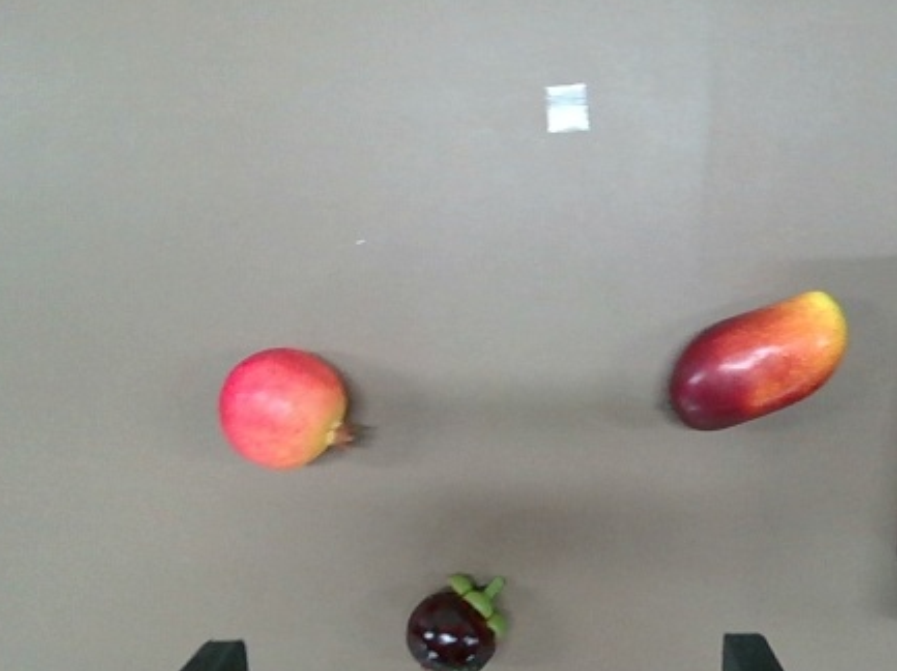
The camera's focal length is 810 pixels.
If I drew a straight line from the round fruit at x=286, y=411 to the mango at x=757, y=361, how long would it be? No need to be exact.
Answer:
29 cm
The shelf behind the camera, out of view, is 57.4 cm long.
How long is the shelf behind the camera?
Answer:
57.4 cm
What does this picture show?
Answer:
Three pieces of fruit or fruit models lie spread out on a plain grey-brown surface, with a small shiny patch further back and two dark gripper tips at the bottom edge.
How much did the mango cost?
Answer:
I can't tell its price from a photo.
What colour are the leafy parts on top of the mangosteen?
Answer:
They are green.
